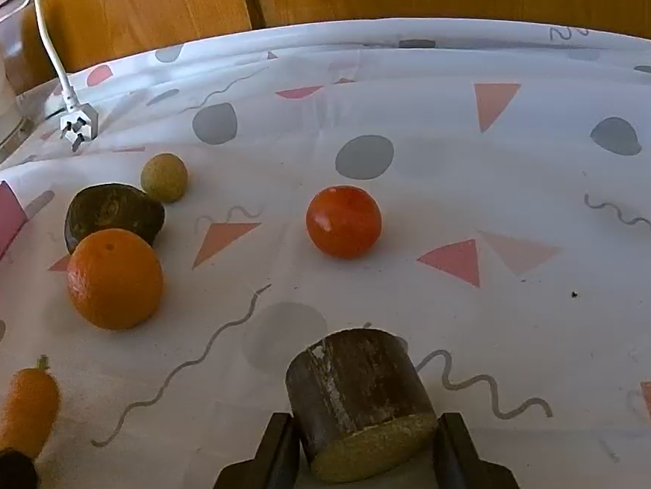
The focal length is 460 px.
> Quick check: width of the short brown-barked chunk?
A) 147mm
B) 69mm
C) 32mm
C
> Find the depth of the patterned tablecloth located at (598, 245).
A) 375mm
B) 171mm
B
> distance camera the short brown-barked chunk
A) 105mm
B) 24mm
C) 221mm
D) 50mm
A
